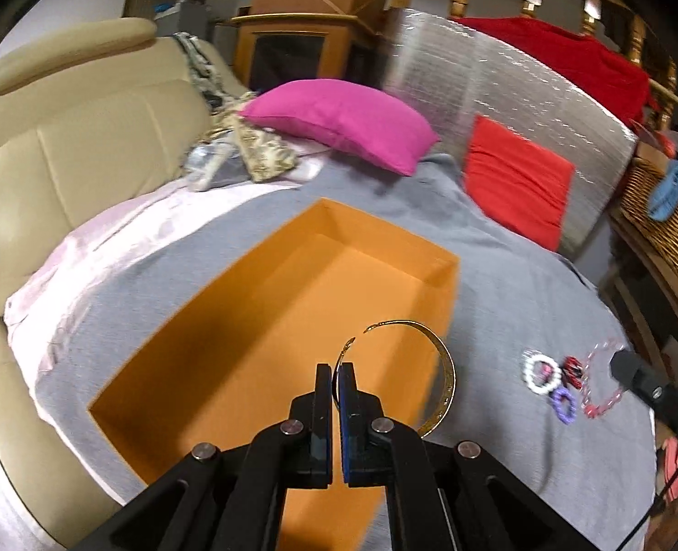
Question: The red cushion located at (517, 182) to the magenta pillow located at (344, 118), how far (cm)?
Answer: 62.8 centimetres

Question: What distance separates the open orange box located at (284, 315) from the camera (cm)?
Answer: 28.8 centimetres

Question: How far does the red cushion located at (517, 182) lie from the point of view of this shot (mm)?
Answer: 741 millimetres

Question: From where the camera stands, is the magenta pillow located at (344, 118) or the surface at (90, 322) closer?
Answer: The surface at (90, 322)

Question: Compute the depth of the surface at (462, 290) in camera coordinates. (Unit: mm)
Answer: 388 millimetres

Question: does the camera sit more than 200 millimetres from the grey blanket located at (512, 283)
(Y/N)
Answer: Y

